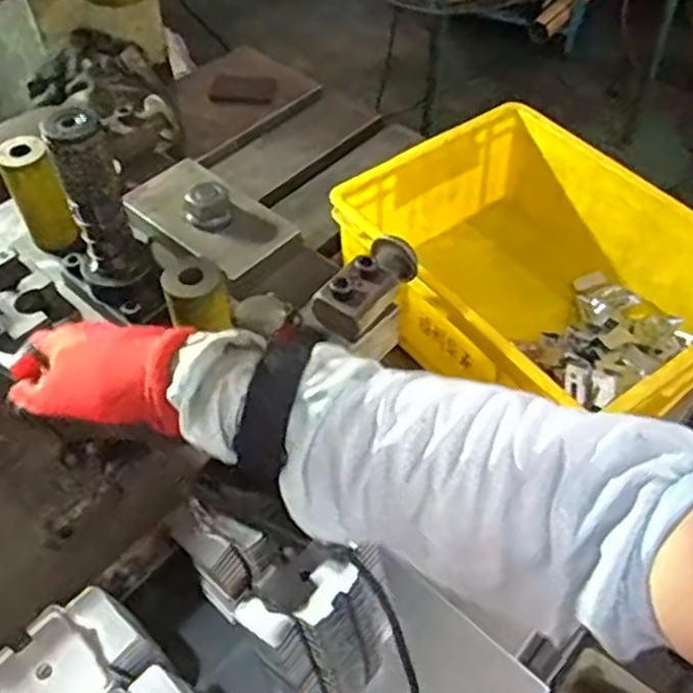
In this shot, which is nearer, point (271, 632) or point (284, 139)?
point (271, 632)

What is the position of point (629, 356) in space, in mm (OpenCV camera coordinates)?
(266, 9, 705)

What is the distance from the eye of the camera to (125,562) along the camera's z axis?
50.3 centimetres

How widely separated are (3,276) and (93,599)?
0.750 ft

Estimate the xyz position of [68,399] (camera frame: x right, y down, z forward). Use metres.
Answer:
(-0.136, 0.025, 0.378)

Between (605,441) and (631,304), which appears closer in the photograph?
(605,441)

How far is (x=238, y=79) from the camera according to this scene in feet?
3.494

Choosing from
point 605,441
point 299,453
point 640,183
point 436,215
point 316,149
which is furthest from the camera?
point 316,149

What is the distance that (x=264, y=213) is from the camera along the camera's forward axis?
668 mm

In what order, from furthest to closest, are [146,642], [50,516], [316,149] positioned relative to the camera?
[316,149], [50,516], [146,642]

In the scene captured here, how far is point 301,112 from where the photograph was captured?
103.2cm

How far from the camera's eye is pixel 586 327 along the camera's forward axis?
734mm

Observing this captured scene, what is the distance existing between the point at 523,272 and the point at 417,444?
0.545 metres

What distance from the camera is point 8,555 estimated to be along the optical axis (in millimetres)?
505

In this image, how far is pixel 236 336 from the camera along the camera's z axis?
367mm

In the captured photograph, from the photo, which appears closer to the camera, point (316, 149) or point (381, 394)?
point (381, 394)

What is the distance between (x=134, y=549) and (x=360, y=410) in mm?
237

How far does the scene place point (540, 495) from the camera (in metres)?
0.322

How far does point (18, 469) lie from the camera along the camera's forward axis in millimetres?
537

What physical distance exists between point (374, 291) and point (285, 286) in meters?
0.083

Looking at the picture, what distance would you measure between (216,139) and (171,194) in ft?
1.318

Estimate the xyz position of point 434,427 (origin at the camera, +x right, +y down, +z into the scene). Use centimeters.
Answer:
(3.9, 3.6, 33.7)
